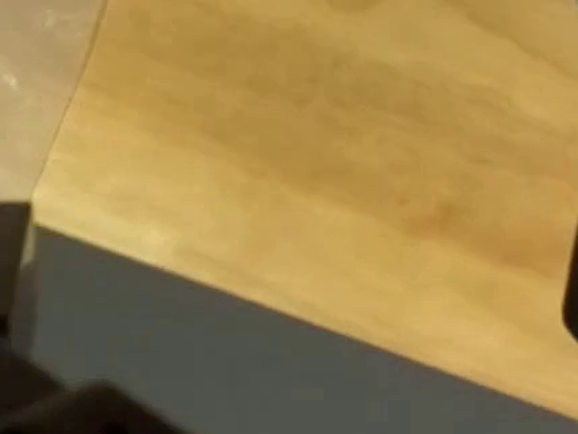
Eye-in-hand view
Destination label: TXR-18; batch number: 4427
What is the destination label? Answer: TXR-18
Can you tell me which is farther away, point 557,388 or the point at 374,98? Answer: Point 557,388
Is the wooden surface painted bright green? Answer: No, it's a light yellowish-brown.
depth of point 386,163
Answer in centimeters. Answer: 36.0 cm
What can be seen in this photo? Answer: A light wooden surface, a plain grey area, a pale surface in the corner, and dark gripper parts at the edges.
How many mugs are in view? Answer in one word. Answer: Zero
